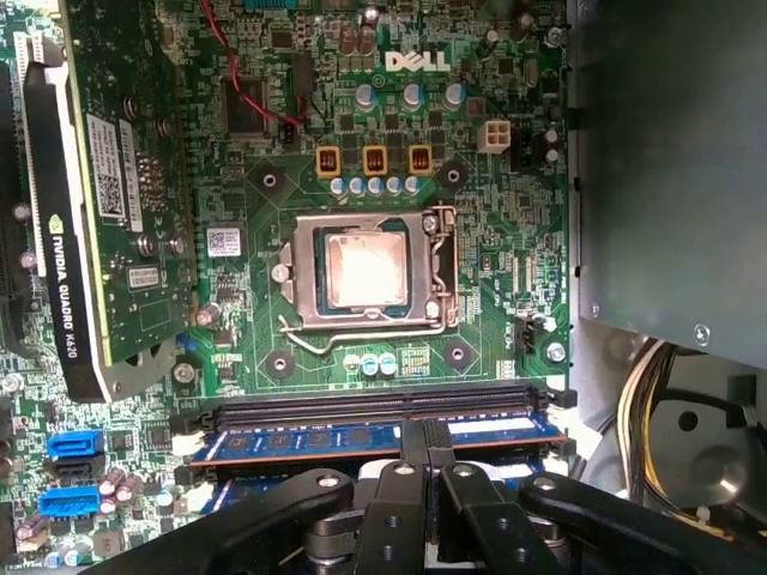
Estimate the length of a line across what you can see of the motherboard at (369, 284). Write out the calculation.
True size ≈ 21.9 cm
Opposite edges: (29, 284), (567, 284)
Size in pixels = 567 - 29 = 538 px
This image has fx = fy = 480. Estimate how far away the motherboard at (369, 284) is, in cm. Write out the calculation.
Depth = focal length * true size / size in pixels = 480 * 21.9 / 538 = 19.5 cm
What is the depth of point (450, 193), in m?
0.20
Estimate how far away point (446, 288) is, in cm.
19.8
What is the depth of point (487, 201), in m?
0.20
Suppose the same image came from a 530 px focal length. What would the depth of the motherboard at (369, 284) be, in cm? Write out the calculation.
Depth = focal length * true size / size in pixels = 530 * 21.9 / 538 = 21.6 cm
